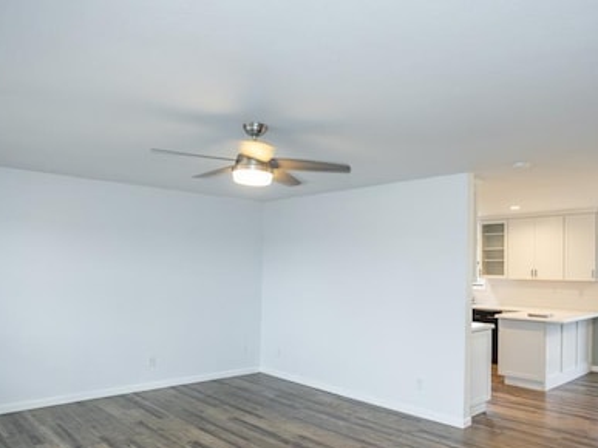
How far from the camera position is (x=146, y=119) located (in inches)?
134

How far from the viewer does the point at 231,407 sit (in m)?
5.24

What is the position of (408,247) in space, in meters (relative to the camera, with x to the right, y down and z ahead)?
(1.22, 0.27, 5.09)

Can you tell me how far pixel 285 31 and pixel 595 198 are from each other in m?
5.49

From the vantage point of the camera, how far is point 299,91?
8.85 feet

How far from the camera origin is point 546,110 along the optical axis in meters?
2.75

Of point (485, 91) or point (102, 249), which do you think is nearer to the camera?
point (485, 91)

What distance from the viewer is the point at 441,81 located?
2440 mm

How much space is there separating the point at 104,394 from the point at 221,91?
437 cm

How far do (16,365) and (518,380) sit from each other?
6.00m

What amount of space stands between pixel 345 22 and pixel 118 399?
5.10 m

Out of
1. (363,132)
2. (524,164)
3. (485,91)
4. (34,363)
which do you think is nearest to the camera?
(485,91)

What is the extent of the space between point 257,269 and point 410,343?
286cm

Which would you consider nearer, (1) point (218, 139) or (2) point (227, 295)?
(1) point (218, 139)

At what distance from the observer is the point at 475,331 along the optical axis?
15.8 ft

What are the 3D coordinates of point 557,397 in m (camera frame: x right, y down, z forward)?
(3.19, 2.14, 5.39)

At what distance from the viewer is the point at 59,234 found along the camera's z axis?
556cm

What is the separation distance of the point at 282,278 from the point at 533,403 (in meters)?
3.64

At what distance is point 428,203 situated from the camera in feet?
16.2

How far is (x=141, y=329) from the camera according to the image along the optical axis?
5997 millimetres

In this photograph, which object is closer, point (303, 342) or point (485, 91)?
point (485, 91)

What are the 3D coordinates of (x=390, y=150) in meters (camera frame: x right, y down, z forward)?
(0.76, -0.60, 3.87)

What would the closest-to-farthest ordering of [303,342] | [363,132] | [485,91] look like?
[485,91], [363,132], [303,342]
